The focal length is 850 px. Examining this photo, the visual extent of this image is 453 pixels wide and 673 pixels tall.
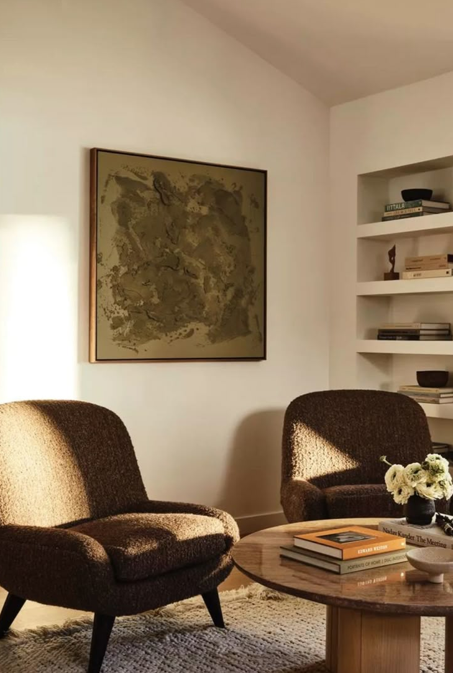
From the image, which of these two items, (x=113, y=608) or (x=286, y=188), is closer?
(x=113, y=608)

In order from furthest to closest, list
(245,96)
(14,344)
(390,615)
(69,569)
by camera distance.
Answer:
(245,96) > (14,344) > (69,569) > (390,615)

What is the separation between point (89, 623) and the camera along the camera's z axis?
10.7 ft

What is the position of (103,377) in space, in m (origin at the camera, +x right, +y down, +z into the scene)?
(-0.61, 0.20, 4.18)

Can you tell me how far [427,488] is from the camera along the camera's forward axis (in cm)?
273

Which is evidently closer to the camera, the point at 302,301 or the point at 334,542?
the point at 334,542

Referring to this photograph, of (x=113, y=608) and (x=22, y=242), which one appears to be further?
(x=22, y=242)

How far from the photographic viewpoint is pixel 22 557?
281 cm

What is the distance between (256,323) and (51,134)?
4.92 feet

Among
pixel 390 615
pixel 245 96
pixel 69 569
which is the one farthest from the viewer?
pixel 245 96

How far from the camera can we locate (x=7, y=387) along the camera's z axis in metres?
3.90

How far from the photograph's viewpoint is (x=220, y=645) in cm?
311

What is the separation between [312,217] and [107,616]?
2875mm

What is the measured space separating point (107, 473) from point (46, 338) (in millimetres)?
895

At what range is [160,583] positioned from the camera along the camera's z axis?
284cm

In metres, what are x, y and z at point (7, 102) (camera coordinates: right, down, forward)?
(-1.01, -1.08, 3.90)

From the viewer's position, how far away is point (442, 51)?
417 cm

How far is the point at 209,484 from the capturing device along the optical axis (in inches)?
180

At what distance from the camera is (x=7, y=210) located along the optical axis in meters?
3.89

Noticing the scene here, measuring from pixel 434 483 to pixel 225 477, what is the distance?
6.68 feet

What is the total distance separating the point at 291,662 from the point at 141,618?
0.70m

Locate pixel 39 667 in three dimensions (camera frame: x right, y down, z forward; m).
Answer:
(-0.64, 1.13, 2.89)

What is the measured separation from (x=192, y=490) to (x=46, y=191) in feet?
5.64
